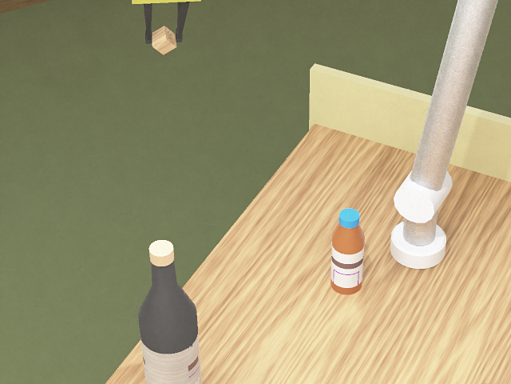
farther from camera: the cube at (164, 40) or point (172, 158)? Reply in plain English. Point (172, 158) is the more distant one.
farther from camera: point (407, 165) or the bottle at (347, 254)? Reply in plain English. Point (407, 165) is the more distant one.
farther from camera: point (431, 265) or point (227, 130)? Reply in plain English. Point (227, 130) is the more distant one.
farther from camera: point (394, 230) or point (125, 345)? Reply in plain English. Point (125, 345) is the more distant one.
The bottle at (347, 254) from point (227, 130), distance in meters? Reply in plain English. Approximately 1.71 m.
How much distance separates the camera from point (390, 151) in meters? Reply in plain English. Roughly 2.06 m.
